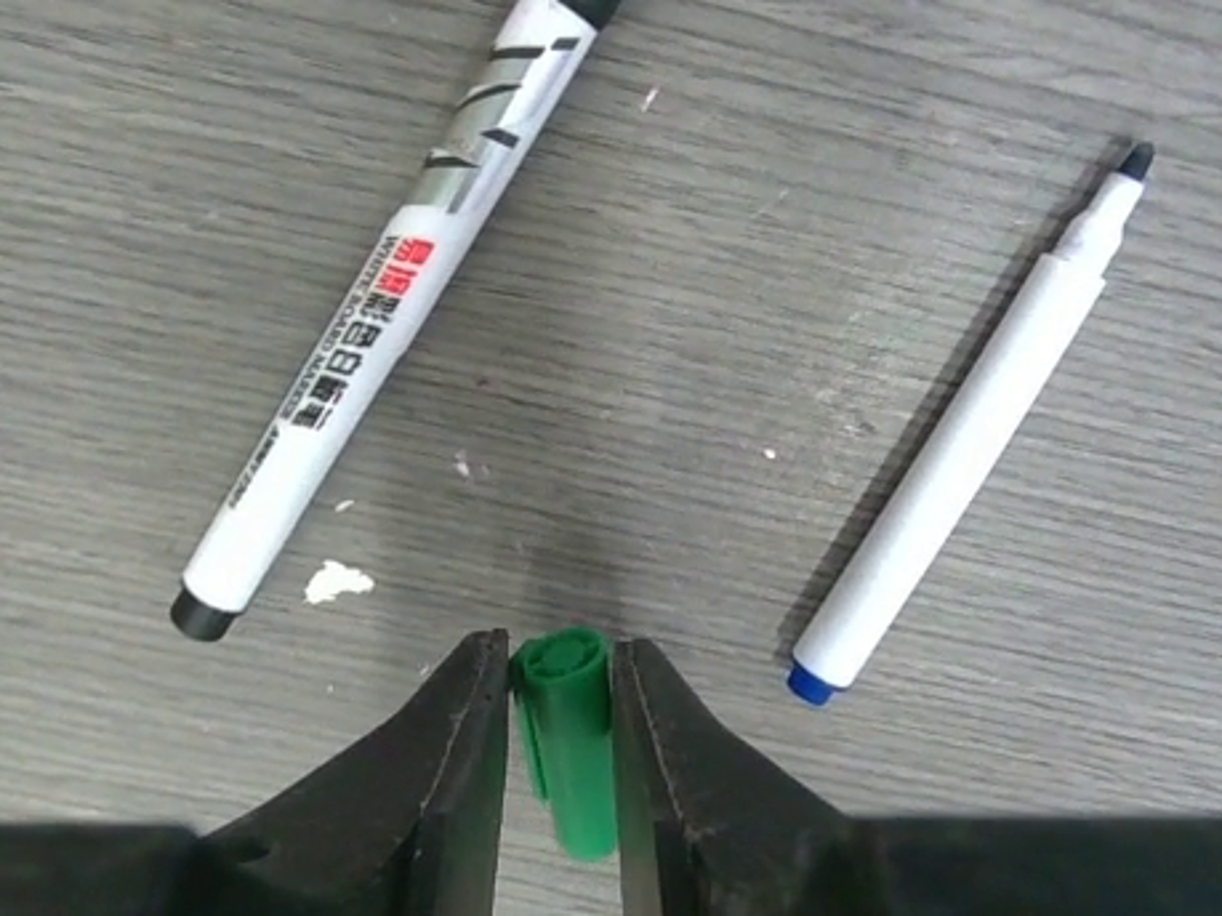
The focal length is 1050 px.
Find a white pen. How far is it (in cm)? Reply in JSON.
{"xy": [1042, 323], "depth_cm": 13.7}
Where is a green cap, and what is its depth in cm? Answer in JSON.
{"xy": [563, 669], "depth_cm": 13.9}
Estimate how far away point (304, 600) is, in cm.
16.0
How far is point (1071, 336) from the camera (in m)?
0.138
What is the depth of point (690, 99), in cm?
13.4
